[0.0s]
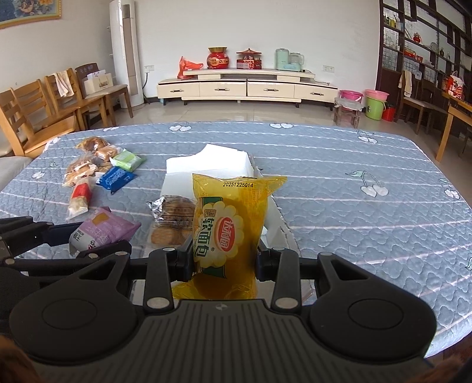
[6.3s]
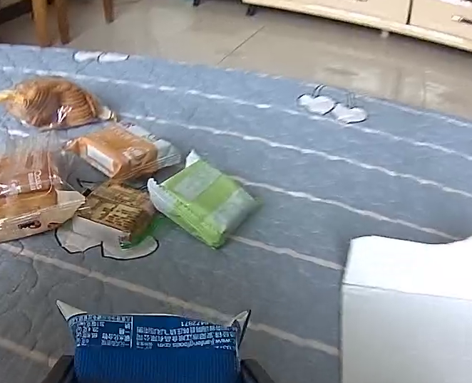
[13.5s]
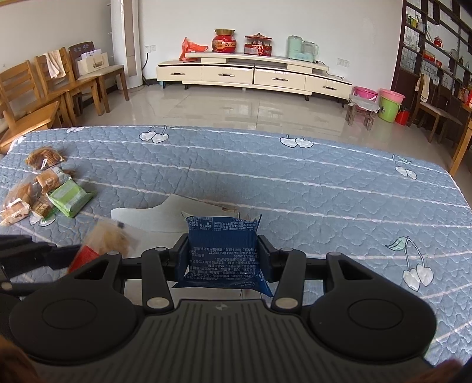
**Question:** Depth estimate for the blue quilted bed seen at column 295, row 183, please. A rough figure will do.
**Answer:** 0.32 m

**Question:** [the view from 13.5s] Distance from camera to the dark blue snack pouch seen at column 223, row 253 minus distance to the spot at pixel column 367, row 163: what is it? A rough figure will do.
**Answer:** -0.25 m

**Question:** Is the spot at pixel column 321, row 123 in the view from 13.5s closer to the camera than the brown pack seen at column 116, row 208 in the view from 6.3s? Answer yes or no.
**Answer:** No

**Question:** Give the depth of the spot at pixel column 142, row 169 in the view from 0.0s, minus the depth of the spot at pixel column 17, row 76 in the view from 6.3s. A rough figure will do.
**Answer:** -0.12 m

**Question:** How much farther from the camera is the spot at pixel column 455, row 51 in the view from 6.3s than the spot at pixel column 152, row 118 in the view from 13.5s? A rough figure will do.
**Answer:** 0.63 m

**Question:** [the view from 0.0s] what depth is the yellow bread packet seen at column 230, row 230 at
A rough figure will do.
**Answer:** 0.11 m

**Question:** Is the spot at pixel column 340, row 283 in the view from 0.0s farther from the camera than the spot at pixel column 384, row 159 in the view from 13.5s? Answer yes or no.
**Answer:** No

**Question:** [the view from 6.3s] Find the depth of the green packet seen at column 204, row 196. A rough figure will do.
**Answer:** 0.31 m

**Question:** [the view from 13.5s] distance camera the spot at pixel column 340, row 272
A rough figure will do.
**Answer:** 0.07 m

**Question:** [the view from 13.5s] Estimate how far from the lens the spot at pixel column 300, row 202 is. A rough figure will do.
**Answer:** 0.29 m

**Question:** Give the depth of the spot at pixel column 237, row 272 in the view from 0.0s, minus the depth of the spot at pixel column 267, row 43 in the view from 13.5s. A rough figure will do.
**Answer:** -1.83 m

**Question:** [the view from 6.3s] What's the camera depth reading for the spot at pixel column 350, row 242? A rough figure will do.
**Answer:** 0.29 m

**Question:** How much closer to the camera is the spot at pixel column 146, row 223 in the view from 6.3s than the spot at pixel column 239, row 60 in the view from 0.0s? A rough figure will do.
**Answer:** 1.90 m

